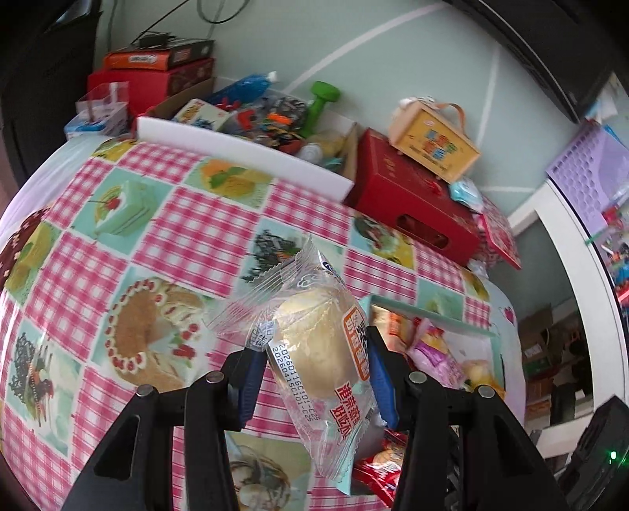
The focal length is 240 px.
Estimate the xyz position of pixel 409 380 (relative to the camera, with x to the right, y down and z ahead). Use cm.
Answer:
(3.3, 3.8, 7.3)

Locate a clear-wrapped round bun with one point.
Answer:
(315, 350)

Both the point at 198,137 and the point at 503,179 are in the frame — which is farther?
the point at 503,179

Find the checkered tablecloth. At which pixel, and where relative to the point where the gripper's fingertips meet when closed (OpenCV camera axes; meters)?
(188,232), offset (-0.148, -0.080, 0.128)

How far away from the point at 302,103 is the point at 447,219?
17.02 inches

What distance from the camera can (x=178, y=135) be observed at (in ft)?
1.019

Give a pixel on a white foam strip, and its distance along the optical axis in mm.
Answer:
(243, 157), 342 mm

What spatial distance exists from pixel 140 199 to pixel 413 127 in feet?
1.790

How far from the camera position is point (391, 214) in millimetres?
454

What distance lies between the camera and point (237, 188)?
0.310 metres

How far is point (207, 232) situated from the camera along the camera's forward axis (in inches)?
10.53

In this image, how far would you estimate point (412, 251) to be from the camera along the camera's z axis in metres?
0.380

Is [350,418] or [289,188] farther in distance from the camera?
[289,188]

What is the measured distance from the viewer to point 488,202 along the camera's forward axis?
1.850 feet

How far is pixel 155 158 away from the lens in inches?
10.97

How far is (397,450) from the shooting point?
0.176 m

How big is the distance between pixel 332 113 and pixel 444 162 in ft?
1.021

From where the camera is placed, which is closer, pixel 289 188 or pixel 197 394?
pixel 197 394

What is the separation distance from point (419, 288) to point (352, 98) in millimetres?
493

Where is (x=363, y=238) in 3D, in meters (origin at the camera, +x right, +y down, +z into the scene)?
(0.073, -0.047, 0.352)
